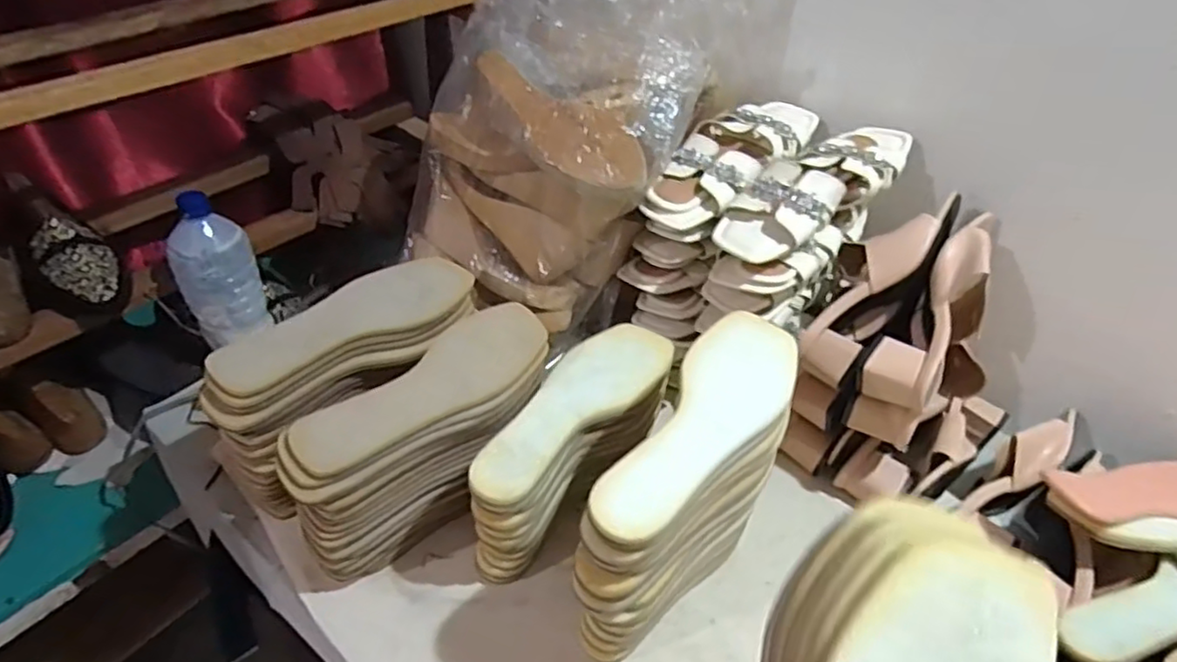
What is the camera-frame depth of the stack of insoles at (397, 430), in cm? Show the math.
Opposite edges: (295, 507), (548, 351)
Actual size across the view ≈ 26.9 cm
Apparent size = sqrt((548 - 295)^2 + (507 - 351)^2) = 297 px
Focal length ≈ 650 px
Distance from the camera = focal length * actual size / apparent size = 650 * 26.9 / 297 = 58.9 cm
